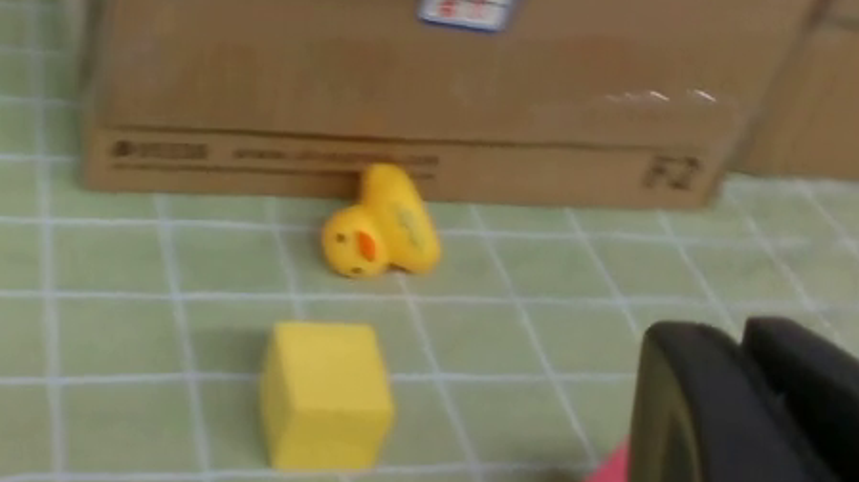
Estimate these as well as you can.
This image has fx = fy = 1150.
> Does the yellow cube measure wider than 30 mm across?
yes
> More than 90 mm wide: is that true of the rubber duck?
no
